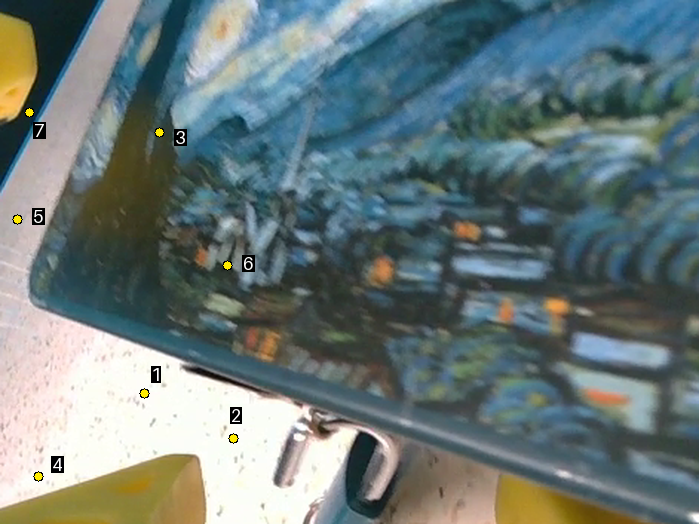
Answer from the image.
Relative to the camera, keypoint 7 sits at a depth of 62.4 cm.
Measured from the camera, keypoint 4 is 27.5 cm away.
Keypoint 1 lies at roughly 23.3 cm from the camera.
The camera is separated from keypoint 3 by 11.3 cm.
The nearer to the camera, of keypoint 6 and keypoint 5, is keypoint 6.
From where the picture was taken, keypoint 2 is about 18.5 cm away.
